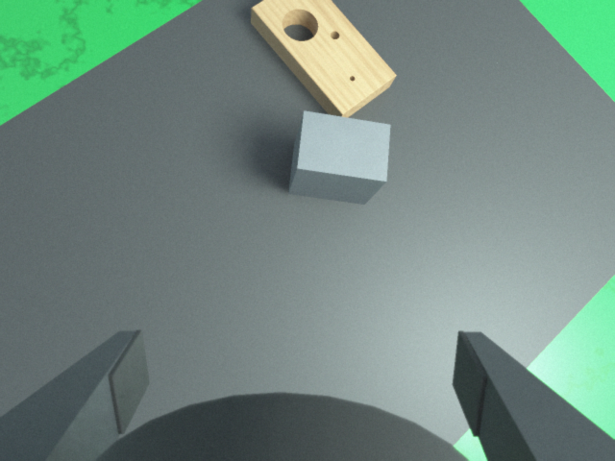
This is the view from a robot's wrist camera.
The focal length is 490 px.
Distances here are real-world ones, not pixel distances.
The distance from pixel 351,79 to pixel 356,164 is 0.105 metres.
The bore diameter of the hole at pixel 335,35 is 0.008 metres.
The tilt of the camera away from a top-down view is 15°.
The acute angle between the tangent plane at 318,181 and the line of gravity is 0°.
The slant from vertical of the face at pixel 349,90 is 90°.
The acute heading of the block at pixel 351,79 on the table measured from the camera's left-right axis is 50°.
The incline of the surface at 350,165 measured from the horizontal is 0°.
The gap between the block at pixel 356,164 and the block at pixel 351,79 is 0.023 metres.
